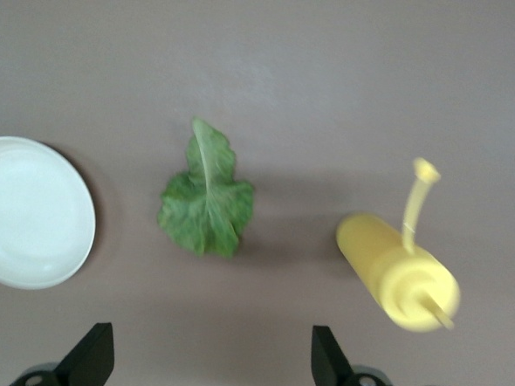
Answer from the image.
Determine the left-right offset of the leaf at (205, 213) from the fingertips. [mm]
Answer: 27 mm left, approximately.
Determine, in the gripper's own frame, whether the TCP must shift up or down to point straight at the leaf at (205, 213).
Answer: It's up.
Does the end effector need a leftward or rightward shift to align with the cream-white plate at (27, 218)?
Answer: It's left for the cream-white plate at (27, 218).
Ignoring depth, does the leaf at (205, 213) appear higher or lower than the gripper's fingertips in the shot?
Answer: In the shot, the leaf at (205, 213) appears higher than the gripper's fingertips.
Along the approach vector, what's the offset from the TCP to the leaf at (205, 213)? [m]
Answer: Looks like 0.266 m.
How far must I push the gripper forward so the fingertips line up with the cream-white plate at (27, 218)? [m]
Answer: 0.292 m or so.
